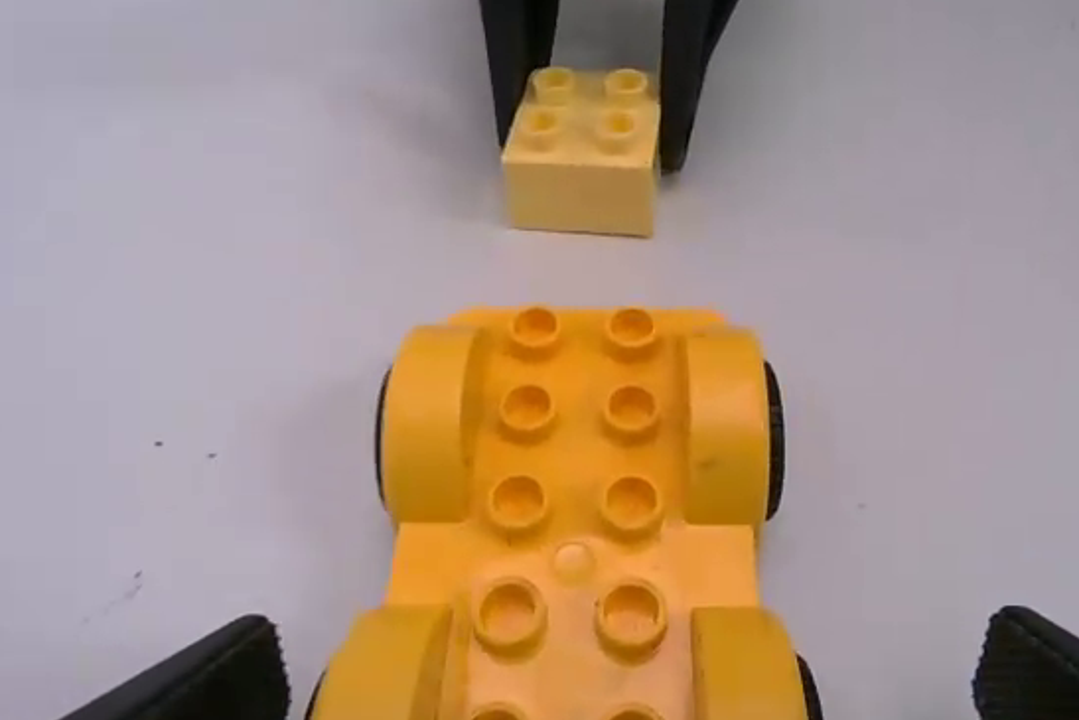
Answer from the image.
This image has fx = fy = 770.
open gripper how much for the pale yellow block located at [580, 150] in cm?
3.2 cm
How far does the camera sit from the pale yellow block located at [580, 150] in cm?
16.1 cm
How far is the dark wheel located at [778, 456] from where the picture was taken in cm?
12.0 cm
